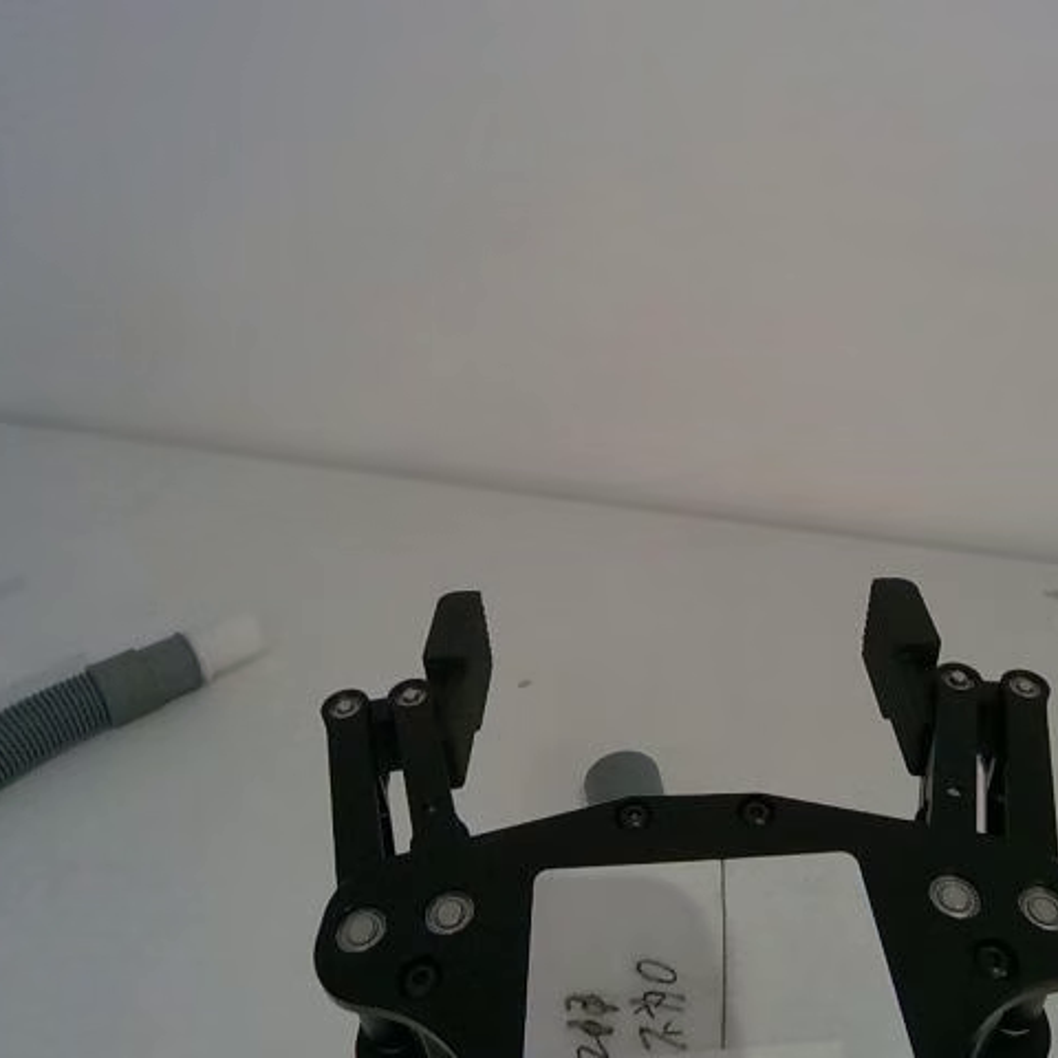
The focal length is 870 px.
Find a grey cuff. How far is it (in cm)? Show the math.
Position in the image: (624, 776)
Opposite edges: (585, 780), (657, 770)
Size in the image = sqrt((657 - 585)**2 + (780 - 770)**2) = 73 px
Physical size ~ 2.5 cm
Distance from the camera = focal length * physical size / size in the image = 870 * 2.5 / 73 = 29.8 cm
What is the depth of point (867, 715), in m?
0.366
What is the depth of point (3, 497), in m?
0.467
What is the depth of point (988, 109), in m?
0.362
